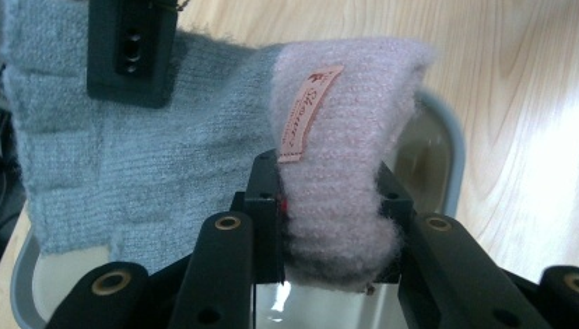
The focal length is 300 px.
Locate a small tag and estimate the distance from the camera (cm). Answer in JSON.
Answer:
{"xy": [308, 112], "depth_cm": 8.4}

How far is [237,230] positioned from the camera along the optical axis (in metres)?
0.066

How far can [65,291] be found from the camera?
232mm

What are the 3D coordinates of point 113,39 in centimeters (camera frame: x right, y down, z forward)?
(-4.6, -3.3, 7.9)

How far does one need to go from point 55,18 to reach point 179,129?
2.27 inches

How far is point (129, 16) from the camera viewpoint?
7.7 cm

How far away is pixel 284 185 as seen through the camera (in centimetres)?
8.6

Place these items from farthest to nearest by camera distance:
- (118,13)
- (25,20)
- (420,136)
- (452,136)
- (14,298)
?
(14,298), (420,136), (452,136), (25,20), (118,13)

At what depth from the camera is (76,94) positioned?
123 mm

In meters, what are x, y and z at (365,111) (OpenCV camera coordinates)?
(0.020, -0.014, 0.079)

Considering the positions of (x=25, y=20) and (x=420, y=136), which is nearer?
(x=25, y=20)

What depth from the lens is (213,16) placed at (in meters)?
0.336

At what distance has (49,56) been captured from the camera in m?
0.112

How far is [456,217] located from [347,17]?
190 millimetres

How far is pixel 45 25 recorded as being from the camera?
0.108 metres

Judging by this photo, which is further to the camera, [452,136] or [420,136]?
[420,136]

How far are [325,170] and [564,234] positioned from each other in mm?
188

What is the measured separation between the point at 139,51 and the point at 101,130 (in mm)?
46
